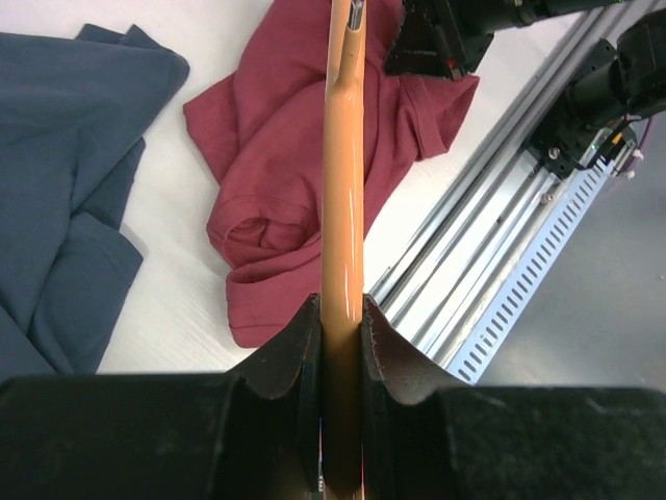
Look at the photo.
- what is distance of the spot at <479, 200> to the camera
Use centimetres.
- 45.7 centimetres
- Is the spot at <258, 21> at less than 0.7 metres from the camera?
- yes
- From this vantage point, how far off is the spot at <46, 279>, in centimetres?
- 31.1 centimetres
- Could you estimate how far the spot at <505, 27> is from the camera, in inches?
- 11.3 inches
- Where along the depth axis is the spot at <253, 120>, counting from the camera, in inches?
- 14.3 inches
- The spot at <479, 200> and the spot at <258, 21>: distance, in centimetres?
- 29.9 centimetres
